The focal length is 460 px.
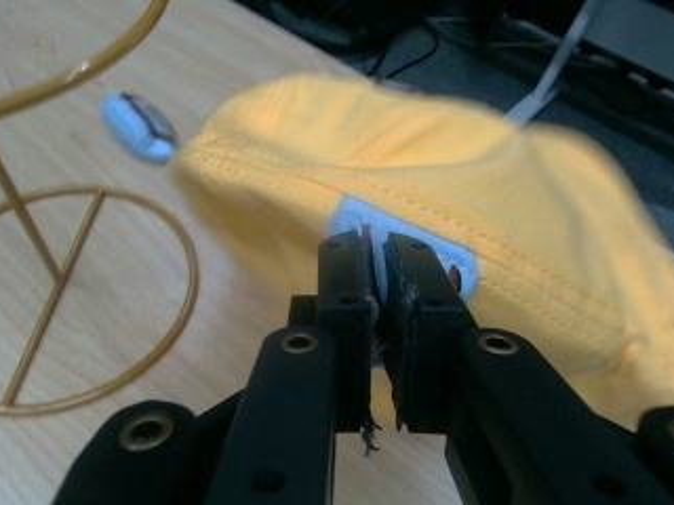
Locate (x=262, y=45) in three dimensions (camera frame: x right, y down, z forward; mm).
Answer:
(-77, -212, 465)

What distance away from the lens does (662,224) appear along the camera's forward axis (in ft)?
4.31

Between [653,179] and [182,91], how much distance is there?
151.9cm

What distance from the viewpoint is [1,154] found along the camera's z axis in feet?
1.09

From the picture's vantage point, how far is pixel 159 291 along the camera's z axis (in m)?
0.28

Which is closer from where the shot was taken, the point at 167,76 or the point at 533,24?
the point at 167,76

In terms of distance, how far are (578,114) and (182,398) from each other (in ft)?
5.60

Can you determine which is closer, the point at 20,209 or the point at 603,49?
the point at 20,209

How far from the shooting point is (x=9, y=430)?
0.738 feet

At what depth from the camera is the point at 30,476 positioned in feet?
0.71

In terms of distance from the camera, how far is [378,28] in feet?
5.10

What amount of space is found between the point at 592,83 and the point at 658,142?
12.76 inches

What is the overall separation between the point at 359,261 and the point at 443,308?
2.2cm

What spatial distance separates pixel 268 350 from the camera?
0.230ft

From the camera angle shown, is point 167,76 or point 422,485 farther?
point 167,76

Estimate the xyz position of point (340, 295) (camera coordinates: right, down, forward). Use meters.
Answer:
(0.001, 0.008, 0.081)

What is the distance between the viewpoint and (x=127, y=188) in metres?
0.33
